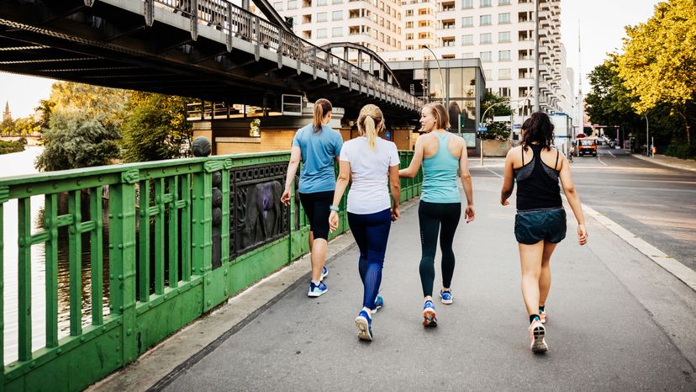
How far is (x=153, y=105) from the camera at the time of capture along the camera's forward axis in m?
47.0

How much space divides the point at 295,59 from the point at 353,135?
94.6ft

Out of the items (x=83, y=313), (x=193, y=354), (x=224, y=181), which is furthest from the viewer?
(x=83, y=313)

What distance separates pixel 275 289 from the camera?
5.82m

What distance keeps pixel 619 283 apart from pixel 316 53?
77.1ft

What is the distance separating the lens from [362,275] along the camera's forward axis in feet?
15.6

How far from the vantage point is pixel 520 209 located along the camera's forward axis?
441 cm

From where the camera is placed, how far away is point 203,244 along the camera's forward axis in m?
4.89

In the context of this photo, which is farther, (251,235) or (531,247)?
(251,235)

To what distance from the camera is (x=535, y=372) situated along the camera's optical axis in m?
3.73

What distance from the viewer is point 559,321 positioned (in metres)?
4.84

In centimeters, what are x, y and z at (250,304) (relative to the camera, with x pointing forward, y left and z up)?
(530, 87, -96)

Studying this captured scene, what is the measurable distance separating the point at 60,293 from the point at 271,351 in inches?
349

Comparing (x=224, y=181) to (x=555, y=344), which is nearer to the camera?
(x=555, y=344)

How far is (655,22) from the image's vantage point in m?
35.0

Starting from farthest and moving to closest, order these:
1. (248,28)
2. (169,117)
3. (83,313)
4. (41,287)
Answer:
1. (169,117)
2. (248,28)
3. (41,287)
4. (83,313)

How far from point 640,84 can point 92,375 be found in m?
34.1

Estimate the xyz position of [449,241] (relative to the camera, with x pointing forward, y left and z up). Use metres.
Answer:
(5.07, -0.86, -0.39)

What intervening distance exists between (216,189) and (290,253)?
215 centimetres

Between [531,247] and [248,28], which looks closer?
[531,247]

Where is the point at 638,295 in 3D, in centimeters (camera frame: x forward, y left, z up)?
(569, -276, -95)

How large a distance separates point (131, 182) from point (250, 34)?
59.6 feet

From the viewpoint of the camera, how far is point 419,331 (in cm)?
454
